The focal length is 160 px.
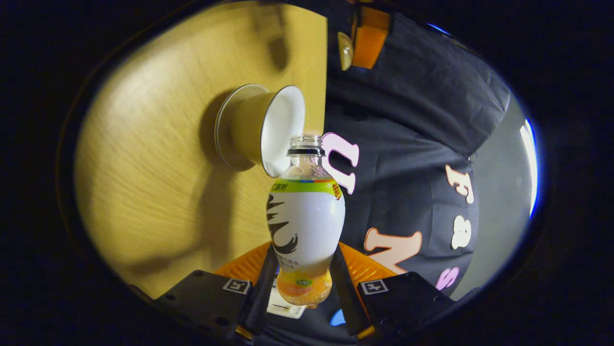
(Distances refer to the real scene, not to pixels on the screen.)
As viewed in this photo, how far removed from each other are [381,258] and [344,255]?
0.544 meters

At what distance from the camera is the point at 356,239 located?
0.608m

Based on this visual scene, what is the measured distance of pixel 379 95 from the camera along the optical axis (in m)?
0.754

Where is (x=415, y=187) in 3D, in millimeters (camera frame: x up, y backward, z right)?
(-62, -647, 554)

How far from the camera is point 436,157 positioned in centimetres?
72.2

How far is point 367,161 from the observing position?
766 millimetres

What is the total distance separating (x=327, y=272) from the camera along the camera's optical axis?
0.104 meters

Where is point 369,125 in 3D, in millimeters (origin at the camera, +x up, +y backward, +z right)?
(347, -815, 364)

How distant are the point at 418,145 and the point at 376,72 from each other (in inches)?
22.51

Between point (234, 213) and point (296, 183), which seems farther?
point (234, 213)

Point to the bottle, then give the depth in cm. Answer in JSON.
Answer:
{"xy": [305, 216], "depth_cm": 8.4}

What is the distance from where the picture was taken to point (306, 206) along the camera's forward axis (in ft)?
0.275

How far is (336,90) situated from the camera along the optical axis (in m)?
0.794

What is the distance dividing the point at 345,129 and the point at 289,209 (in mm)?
847

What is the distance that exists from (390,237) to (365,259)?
57.1 centimetres

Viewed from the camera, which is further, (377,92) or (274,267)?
(377,92)

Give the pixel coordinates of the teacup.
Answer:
[268,127]

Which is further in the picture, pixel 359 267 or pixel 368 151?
pixel 368 151

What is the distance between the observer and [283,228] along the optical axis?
0.087 meters
